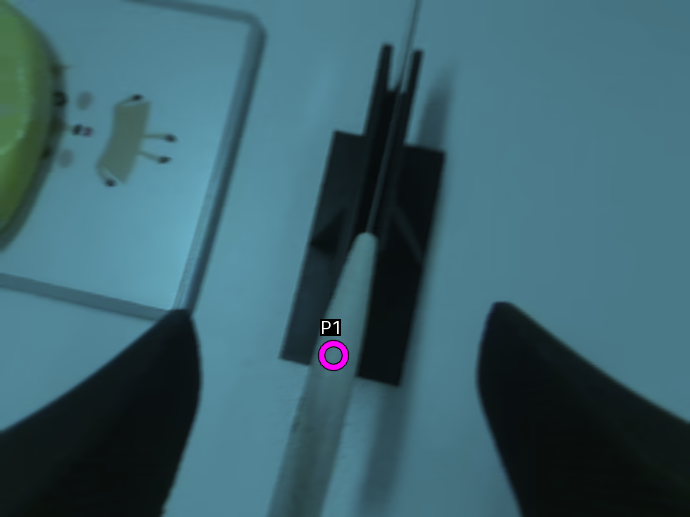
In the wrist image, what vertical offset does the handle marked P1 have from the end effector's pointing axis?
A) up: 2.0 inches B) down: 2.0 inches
B) down: 2.0 inches

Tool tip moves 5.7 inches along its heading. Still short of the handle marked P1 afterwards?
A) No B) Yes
A) No

